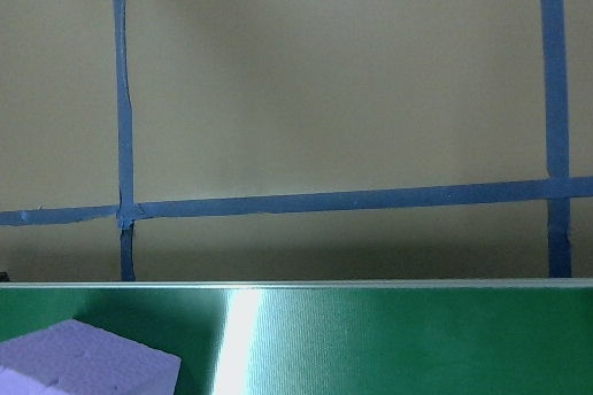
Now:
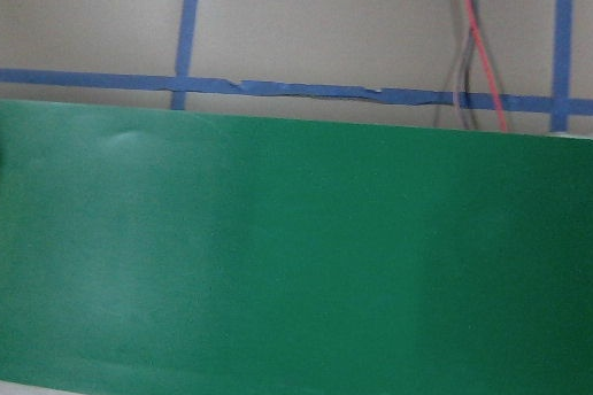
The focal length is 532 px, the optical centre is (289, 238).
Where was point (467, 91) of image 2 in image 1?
out of view
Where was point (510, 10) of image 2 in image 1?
out of view
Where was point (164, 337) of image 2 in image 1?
out of view
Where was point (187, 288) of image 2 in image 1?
out of view
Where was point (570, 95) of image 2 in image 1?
out of view
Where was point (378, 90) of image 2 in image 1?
out of view
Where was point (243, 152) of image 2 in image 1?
out of view
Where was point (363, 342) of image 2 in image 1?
out of view
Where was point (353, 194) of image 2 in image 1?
out of view
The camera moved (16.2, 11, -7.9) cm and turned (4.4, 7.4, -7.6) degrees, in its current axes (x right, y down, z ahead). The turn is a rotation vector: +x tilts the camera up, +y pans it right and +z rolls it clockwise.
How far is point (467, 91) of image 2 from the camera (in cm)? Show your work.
Match in image 1: out of view, so can't triangulate
Depth: about 32.6 cm
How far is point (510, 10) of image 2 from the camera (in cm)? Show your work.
Match in image 1: out of view, so can't triangulate
Depth: about 32.5 cm
